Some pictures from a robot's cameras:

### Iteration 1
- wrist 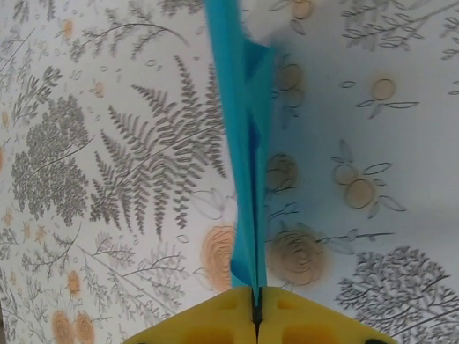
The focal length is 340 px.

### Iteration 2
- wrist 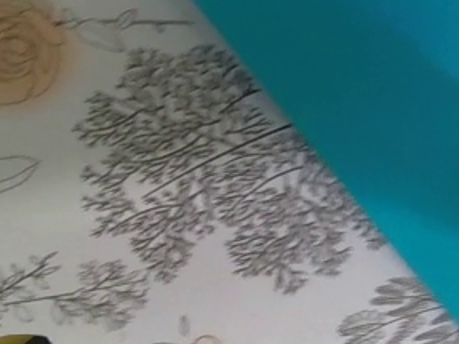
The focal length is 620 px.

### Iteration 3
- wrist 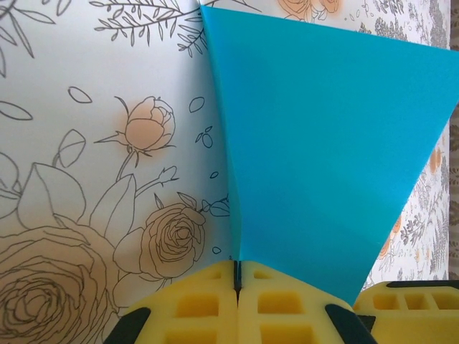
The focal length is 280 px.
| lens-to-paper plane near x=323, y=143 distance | 0.11 meters |
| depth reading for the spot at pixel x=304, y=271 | 0.12 meters |
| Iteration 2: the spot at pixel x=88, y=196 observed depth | 0.16 meters |
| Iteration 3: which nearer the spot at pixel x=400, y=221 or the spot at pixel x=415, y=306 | The spot at pixel x=415, y=306 |
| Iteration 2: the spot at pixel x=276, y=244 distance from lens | 0.17 meters |
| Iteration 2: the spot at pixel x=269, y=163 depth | 0.16 meters |
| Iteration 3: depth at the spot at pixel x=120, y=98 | 0.08 meters |
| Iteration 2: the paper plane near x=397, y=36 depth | 0.16 meters |
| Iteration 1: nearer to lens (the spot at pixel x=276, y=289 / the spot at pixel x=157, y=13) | The spot at pixel x=276, y=289 |
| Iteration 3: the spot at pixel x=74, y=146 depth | 0.07 meters |
